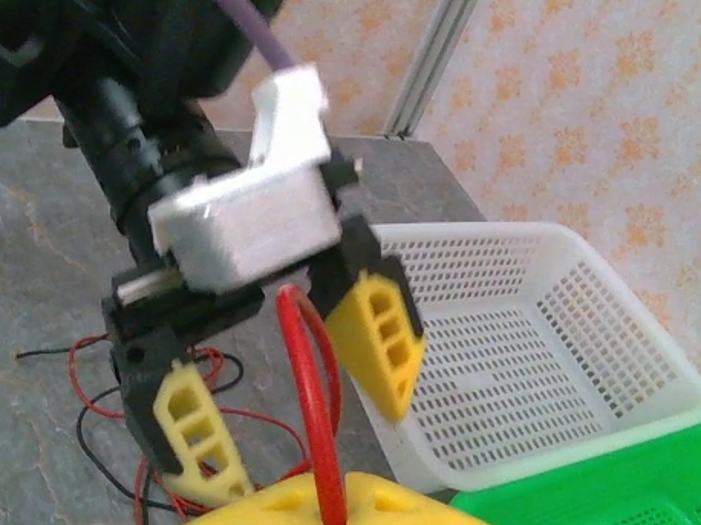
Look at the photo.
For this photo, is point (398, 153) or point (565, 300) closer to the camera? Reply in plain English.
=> Point (565, 300) is nearer the lens.
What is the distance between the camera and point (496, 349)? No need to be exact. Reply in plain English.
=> That's 66 cm.
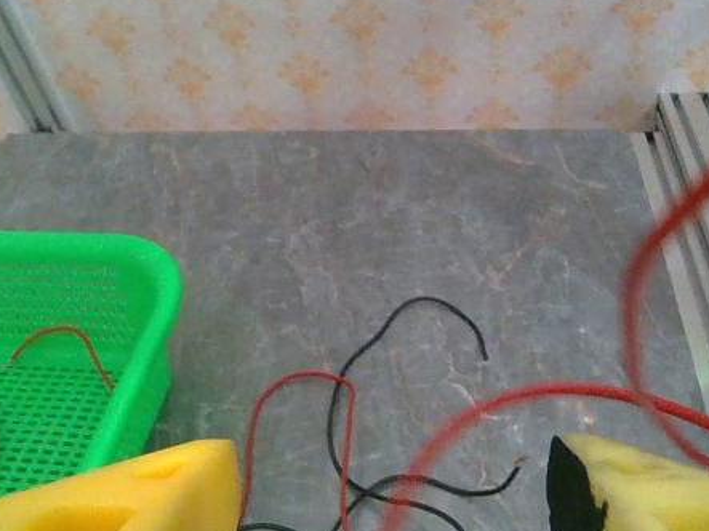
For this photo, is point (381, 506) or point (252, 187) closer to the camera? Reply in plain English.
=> Point (381, 506) is nearer the lens.
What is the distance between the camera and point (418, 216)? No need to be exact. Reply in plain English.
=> That's 56 cm.
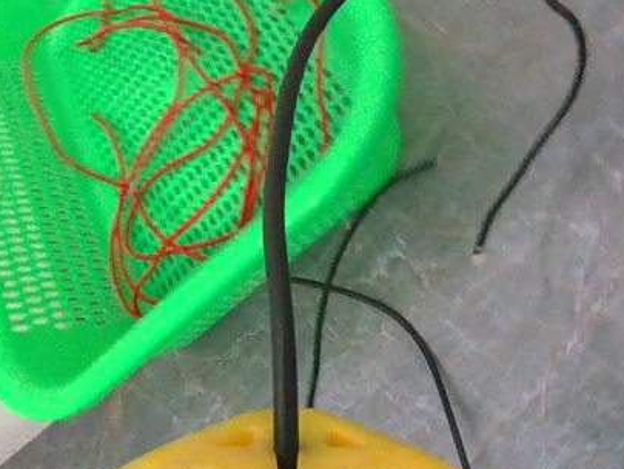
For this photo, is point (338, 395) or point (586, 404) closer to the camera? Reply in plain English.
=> Point (586, 404) is nearer the lens.
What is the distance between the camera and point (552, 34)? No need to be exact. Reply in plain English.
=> That's 28 cm.
